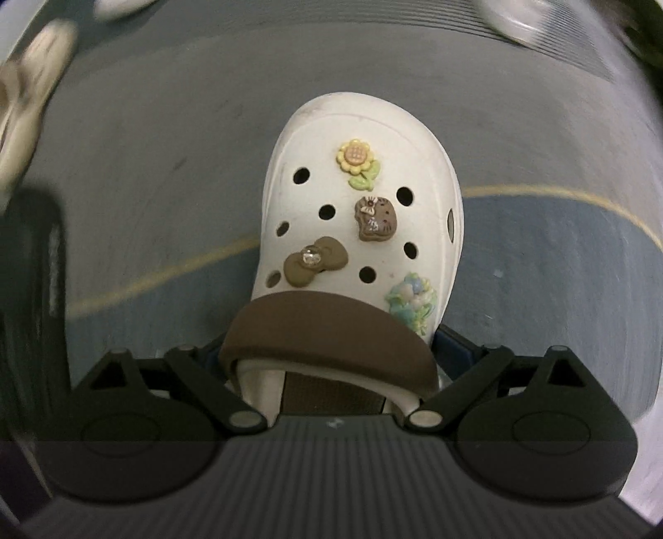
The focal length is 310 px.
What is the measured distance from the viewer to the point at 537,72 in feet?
0.852

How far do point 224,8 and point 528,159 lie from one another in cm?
38.2

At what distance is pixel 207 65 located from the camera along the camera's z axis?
252mm

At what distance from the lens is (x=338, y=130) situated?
12.0 centimetres

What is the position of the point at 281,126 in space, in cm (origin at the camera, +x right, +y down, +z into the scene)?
(-4.6, -11.3, 24.5)

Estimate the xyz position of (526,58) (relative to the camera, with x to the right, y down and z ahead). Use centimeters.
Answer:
(23.1, -24.3, 26.1)

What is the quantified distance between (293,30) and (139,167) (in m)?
0.209

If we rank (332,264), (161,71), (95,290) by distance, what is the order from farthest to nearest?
1. (161,71)
2. (95,290)
3. (332,264)

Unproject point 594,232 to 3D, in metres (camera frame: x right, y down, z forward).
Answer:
(0.274, -0.028, 0.241)

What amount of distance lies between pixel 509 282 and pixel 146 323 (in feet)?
1.025

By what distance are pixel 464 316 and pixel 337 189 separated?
0.174 meters

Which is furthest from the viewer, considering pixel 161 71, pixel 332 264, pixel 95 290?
pixel 161 71

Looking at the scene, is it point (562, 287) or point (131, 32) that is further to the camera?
point (131, 32)

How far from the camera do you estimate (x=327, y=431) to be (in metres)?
0.053

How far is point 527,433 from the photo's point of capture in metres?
0.046

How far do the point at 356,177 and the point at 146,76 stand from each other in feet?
1.021

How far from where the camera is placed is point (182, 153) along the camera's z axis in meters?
0.241

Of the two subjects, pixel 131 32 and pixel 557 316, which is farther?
pixel 131 32

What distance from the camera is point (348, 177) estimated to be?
0.370 feet

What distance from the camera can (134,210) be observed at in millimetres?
234

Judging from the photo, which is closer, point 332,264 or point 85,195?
point 332,264

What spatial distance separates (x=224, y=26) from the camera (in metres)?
0.259

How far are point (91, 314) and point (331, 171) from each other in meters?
0.270
